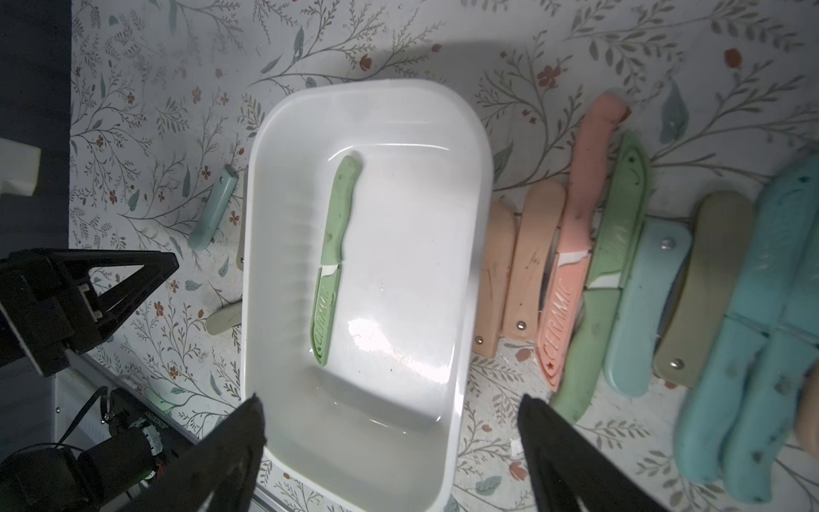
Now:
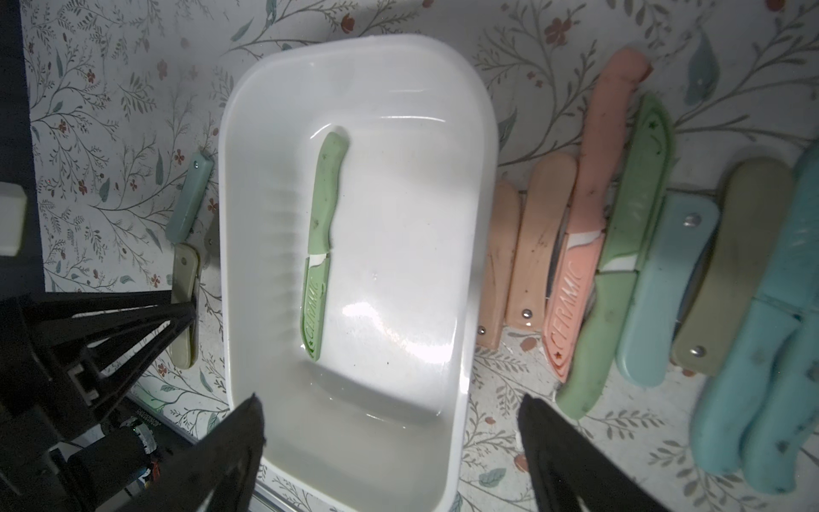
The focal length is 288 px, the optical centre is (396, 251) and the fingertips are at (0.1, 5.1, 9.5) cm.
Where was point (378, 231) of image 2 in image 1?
[386, 245]
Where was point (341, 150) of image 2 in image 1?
[356, 171]
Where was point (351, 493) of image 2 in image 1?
[355, 491]
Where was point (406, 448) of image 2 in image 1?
[405, 452]
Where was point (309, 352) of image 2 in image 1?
[316, 358]
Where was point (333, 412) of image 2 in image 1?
[337, 416]
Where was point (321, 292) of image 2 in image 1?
[331, 301]
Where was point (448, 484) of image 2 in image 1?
[443, 486]
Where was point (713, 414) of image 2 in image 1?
[693, 425]
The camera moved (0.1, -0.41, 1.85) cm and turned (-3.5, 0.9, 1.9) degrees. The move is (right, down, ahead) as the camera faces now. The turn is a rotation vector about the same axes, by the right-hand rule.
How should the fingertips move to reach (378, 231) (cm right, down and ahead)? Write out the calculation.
Same point in image 1: (386, 245)
Lens distortion: small
Without the rotation = (386, 245) rotated by (3.5, -0.9, -1.9) degrees = (381, 228)
Shift in x = 381 - 378 = 3 px, too small to triangulate
Estimated depth ≈ 21.2 cm
Right of the camera = (x - centre x) * depth / focal length = (378 - 396) * 21.2 / 288 = -1.3 cm
Down from the camera = (y - centre y) * depth / focal length = (231 - 251) * 21.2 / 288 = -1.5 cm
From the fingertips = (right, down, depth) - fingertips = (-1.3, -1.5, 21.2) - (0.1, 5.1, 9.5) = (-1.4, -6.6, 11.7) cm
Between the fingers? no
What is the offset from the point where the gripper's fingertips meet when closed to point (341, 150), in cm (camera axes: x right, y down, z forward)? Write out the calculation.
Same point in image 1: (356, 171)
Lens distortion: small
Without the rotation = (356, 171) rotated by (3.5, -0.9, -1.9) degrees = (348, 153)
Shift in x = 348 - 341 = 7 px, too small to triangulate
Estimated depth ≈ 21.4 cm
Right of the camera ≈ -4.1 cm
Down from the camera ≈ -7.0 cm
From the fingertips = (right, down, depth) - fingertips = (-4.1, -7.0, 21.4) - (0.1, 5.1, 9.5) = (-4.2, -12.1, 11.9) cm
Between the fingers? no
